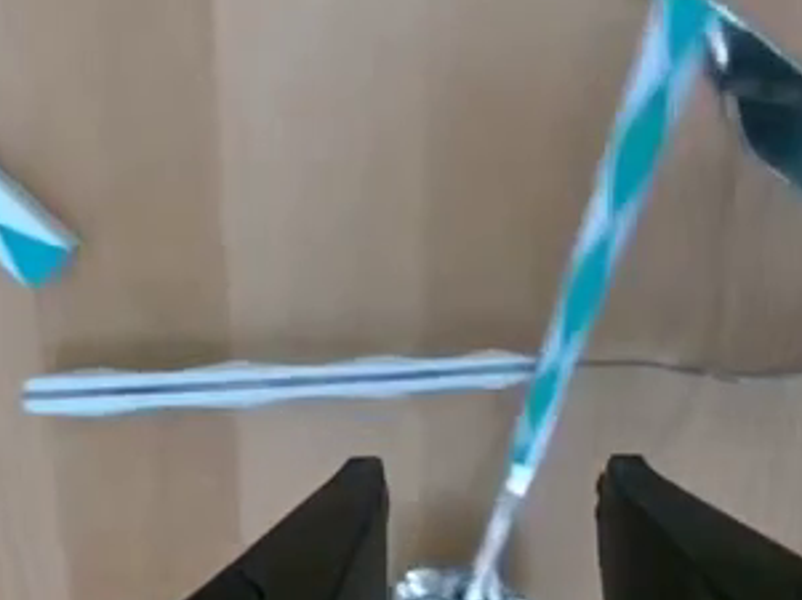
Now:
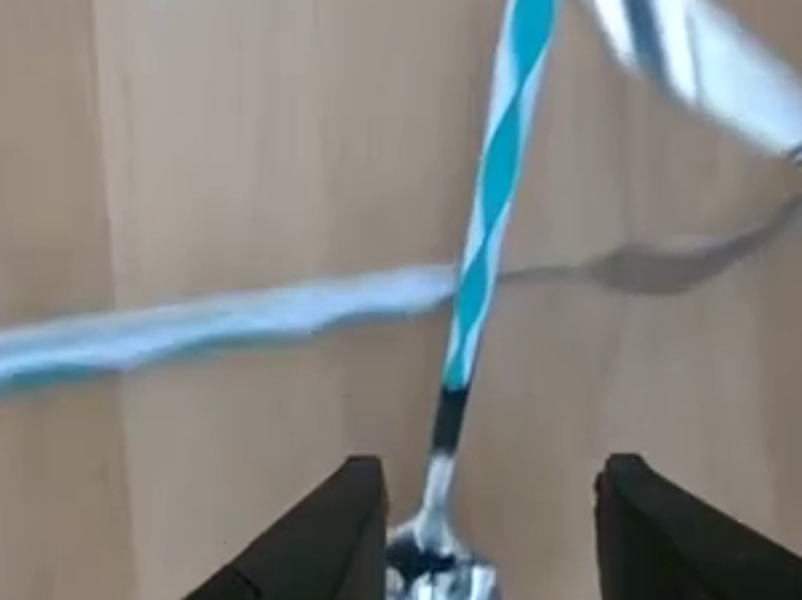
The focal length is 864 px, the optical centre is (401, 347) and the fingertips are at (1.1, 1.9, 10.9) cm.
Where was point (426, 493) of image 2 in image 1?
[487, 535]
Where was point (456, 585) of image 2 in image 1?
out of view
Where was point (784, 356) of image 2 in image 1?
out of view
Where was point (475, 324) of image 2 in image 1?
[545, 412]
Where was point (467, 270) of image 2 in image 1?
[544, 368]
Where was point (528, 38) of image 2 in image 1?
[629, 173]
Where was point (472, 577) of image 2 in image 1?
out of view
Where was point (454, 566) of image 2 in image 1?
[502, 595]
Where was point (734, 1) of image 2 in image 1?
out of view
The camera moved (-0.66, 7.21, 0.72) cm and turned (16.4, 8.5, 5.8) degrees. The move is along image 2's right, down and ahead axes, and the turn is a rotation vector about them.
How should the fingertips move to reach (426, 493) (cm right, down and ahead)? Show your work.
Match in image 1: (487, 535)
Lens distortion: small
Corrected for the turn = (487, 535) rotated by (-16.4, -8.5, -5.8) degrees = (394, 813)
Shift in y = 813 - 493 = 320 px
Pixels from centre = 813 - 347 = 466 px
Depth = (focal length * move down - pixels from centre * move ahead) / shift = (864 * 7.21 - 466 * 0.72) / 320 = (6229.44 - 335.52) / 320 = 5893.92 / 320 = 18.4 cm
Right of the camera = (x - centre x) * depth / focal length = (426 - 401) * 18.4 / 864 = 0.5 cm
Down from the camera = (y - centre y) * depth / focal length = (493 - 347) * 18.4 / 864 = 3.1 cm
From the fingertips = (right, down, depth) - fingertips = (0.5, 3.1, 18.4) - (1.1, 1.9, 10.9) = (-0.6, 1.2, 7.5) cm
Between the fingers? no
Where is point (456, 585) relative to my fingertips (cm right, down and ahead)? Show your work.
Match in image 1: out of view, so can't triangulate
Estimated depth: about 17.4 cm
Right of the camera = (x - centre x) * depth / focal length = (456 - 401) * 17.4 / 864 = 1.1 cm
Down from the camera = (y - centre y) * depth / focal length = (585 - 347) * 17.4 / 864 = 4.8 cm
From the fingertips = (right, down, depth) - fingertips = (1.1, 4.8, 17.4) - (1.1, 1.9, 10.9) = (0.0, 2.9, 6.5) cm
Between the fingers? no
